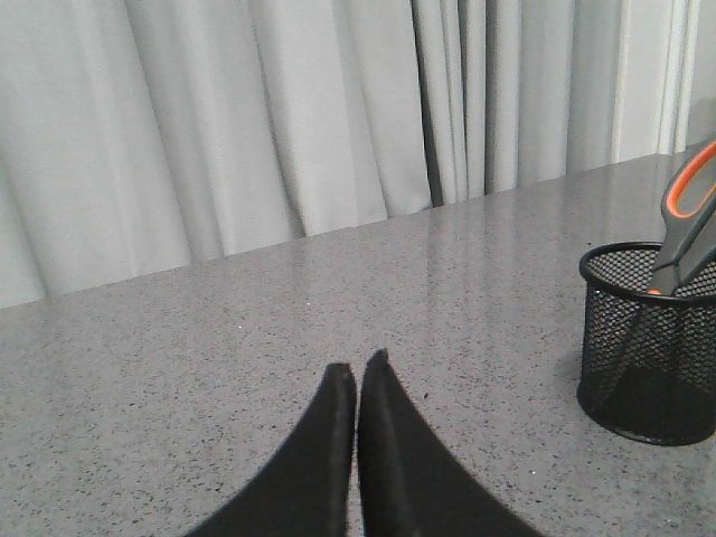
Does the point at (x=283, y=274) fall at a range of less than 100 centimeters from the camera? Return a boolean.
True

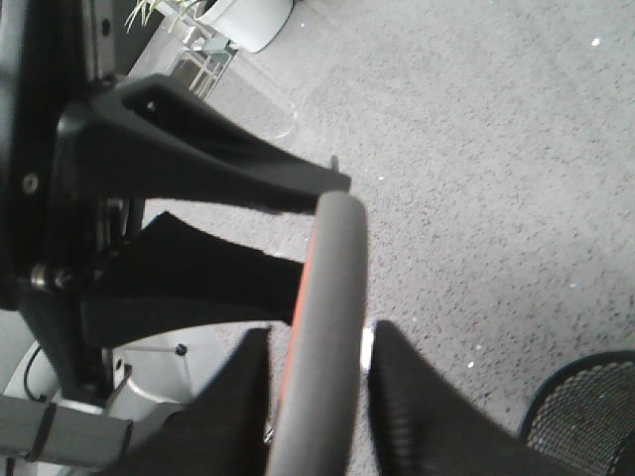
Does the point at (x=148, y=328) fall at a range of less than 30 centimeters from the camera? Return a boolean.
True

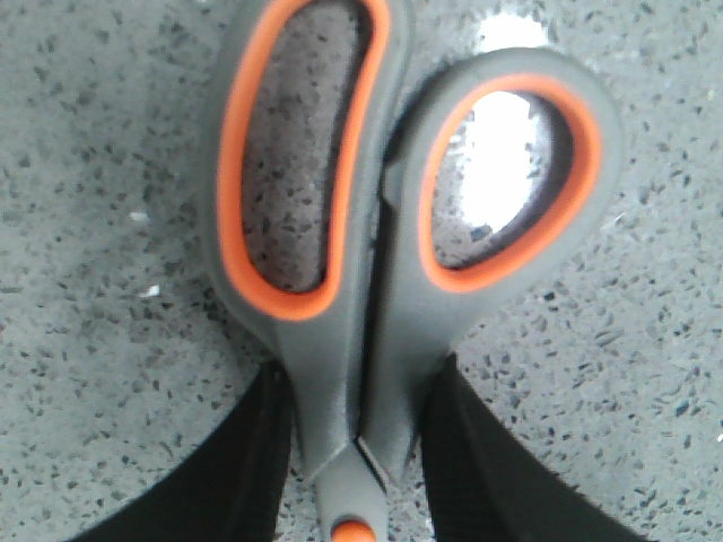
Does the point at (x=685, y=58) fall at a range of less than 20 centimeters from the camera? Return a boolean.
True

